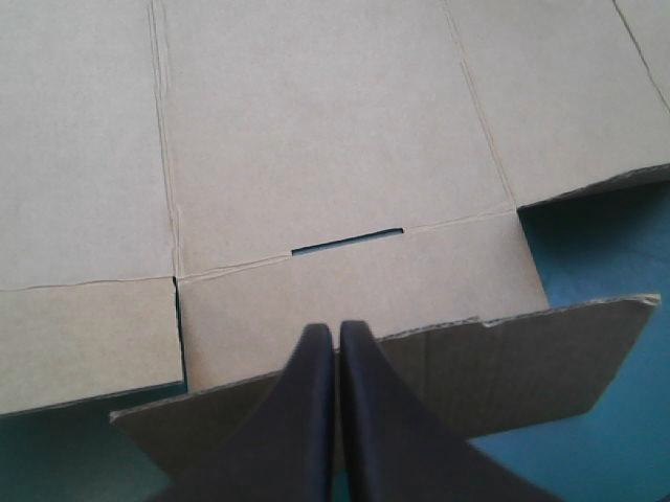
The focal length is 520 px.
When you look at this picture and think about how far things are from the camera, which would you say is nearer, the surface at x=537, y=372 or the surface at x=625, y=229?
The surface at x=537, y=372

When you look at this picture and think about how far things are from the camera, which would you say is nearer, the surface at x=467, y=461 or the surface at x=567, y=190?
The surface at x=467, y=461

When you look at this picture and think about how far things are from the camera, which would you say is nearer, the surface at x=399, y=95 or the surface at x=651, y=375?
The surface at x=651, y=375

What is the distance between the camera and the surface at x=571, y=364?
7.3 inches

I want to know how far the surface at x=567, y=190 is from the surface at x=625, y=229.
1.3 inches

